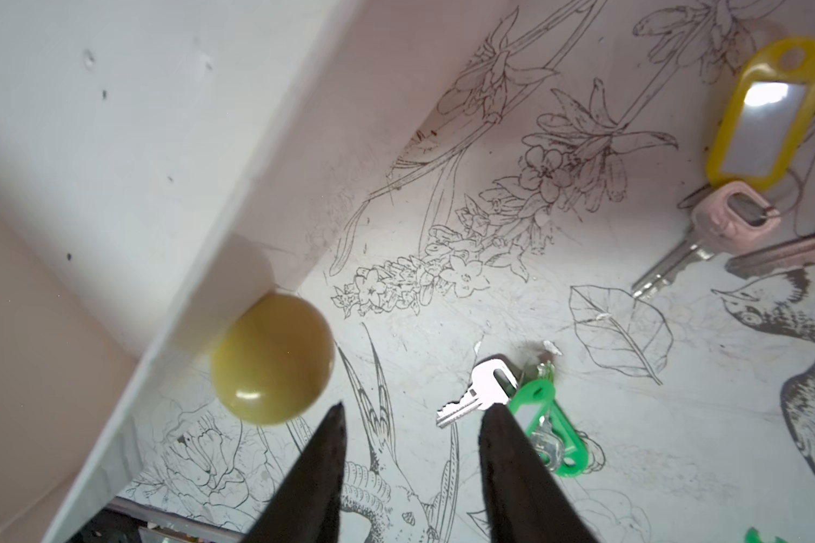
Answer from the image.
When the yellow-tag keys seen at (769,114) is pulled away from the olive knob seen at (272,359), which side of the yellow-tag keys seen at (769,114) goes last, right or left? left
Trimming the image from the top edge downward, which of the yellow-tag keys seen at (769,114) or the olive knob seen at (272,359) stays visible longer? the olive knob
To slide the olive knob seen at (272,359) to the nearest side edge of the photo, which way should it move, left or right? left
